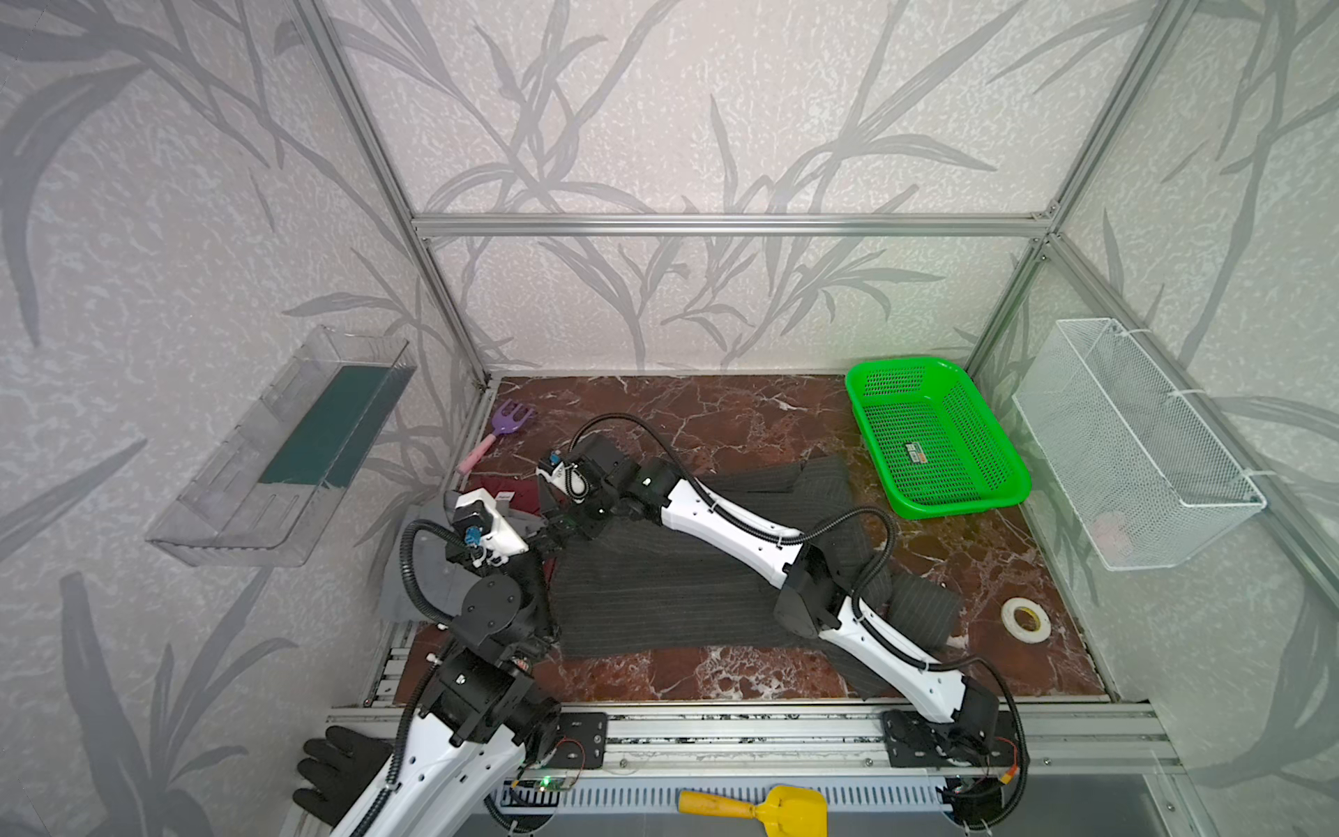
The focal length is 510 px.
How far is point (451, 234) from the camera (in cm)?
99.8
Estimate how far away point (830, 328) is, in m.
1.20
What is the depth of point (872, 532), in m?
0.98
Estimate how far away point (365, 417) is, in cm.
67.6
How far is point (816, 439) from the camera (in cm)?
112.8
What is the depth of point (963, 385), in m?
1.12
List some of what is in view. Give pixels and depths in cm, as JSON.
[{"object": "white tape roll", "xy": [1012, 605], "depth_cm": 88.4}, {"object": "white wire mesh basket", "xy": [1144, 492], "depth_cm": 77.9}, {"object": "purple pink toy rake", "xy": [505, 422], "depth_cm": 114.7}]
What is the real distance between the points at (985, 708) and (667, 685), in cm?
44.9
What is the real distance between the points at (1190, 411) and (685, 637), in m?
0.80
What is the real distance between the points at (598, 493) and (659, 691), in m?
0.33
